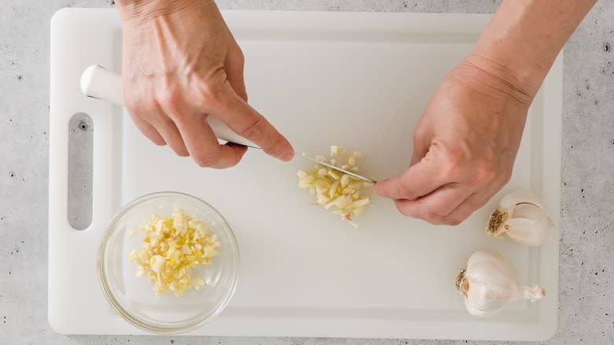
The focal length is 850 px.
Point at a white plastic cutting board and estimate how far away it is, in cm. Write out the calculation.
Pixel: (269, 202)
Endpoints: (53, 150), (556, 213)
Size in pixels = √((556 - 53)² + (213 - 150)²) = 507 px
Actual size ≈ 40.7 cm
Distance = focal length × actual size / size in pixels = 850 × 40.7 / 507 = 68.2 cm
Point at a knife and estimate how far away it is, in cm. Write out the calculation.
Pixel: (114, 95)
Endpoints: (81, 76), (374, 183)
Size in pixels = √((374 - 81)² + (183 - 76)²) = 312 px
Actual size ≈ 21.6 cm
Distance = focal length × actual size / size in pixels = 850 × 21.6 / 312 = 58.8 cm
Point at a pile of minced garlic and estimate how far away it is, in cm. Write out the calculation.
Pixel: (173, 251)
Endpoints: (149, 280), (199, 220)
Size in pixels = √((199 - 149)² + (280 - 220)²) = 78 px
Actual size ≈ 6.0 cm
Distance = focal length × actual size / size in pixels = 850 × 6.0 / 78 = 65.4 cm
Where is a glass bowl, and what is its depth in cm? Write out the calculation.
Pixel: (140, 288)
Endpoints: (102, 236), (228, 301)
Size in pixels = √((228 - 102)² + (301 - 236)²) = 142 px
Actual size ≈ 11.3 cm
Distance = focal length × actual size / size in pixels = 850 × 11.3 / 142 = 67.6 cm
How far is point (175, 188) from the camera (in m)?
0.683
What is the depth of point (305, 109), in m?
0.682
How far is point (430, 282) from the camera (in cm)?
68.8
